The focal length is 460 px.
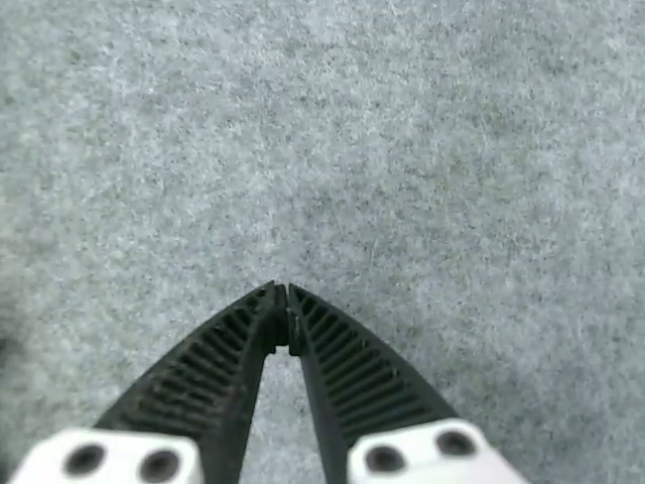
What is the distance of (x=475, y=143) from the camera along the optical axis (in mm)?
164

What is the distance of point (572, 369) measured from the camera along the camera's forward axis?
161 mm

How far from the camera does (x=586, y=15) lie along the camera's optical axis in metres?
0.170

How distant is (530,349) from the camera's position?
0.524 feet

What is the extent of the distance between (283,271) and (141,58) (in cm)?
8.5

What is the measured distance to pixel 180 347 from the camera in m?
0.102

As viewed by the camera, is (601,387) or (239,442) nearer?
(239,442)

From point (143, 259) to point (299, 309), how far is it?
0.060 metres

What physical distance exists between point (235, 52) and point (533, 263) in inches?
5.01

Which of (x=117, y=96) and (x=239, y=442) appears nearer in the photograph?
(x=239, y=442)

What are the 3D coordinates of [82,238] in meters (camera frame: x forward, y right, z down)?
(0.148, -0.076, 0.001)

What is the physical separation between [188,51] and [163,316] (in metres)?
0.088

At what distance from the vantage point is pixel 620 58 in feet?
0.561

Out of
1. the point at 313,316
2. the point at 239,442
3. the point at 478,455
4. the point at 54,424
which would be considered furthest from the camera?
the point at 54,424

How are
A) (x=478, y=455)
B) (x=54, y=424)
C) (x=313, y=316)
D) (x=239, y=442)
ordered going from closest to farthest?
(x=478, y=455), (x=239, y=442), (x=313, y=316), (x=54, y=424)

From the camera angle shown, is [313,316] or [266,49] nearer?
[313,316]

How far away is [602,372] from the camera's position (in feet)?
0.530

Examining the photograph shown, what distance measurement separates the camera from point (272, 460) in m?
0.148

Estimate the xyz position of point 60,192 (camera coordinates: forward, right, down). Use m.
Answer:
(0.148, -0.082, -0.014)

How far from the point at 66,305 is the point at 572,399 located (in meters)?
0.173

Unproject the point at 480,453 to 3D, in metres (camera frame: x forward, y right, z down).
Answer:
(0.075, 0.027, 0.036)

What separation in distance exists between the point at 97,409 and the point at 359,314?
0.089 m

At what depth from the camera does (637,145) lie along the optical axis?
0.557ft
